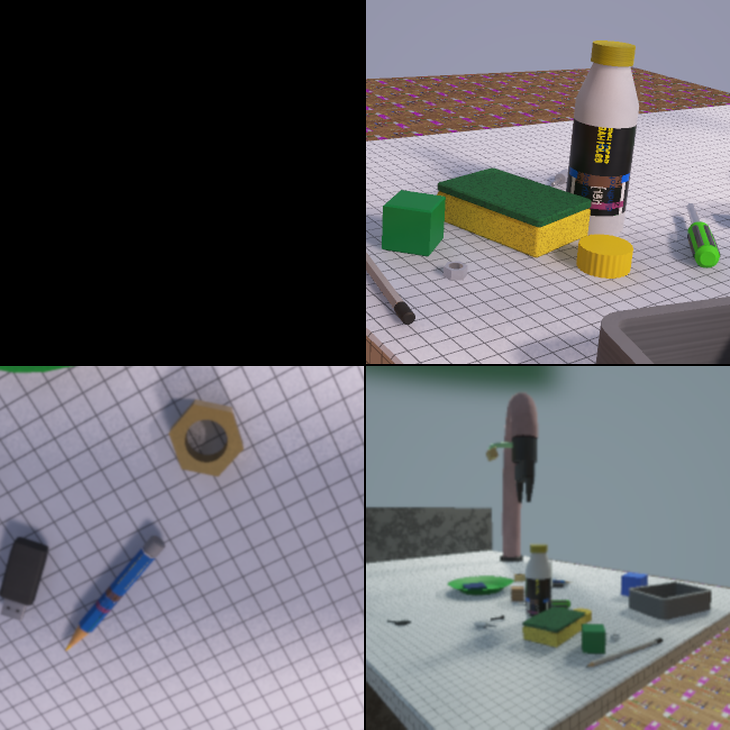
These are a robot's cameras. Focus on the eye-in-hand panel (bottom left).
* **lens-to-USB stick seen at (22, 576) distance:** 13.6 inches.
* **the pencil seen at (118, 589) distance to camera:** 13.6 inches.
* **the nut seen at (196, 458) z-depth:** 12.3 inches.
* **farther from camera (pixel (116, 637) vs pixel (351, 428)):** Pixel (116, 637).
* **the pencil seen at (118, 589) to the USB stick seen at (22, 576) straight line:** 2.0 inches.
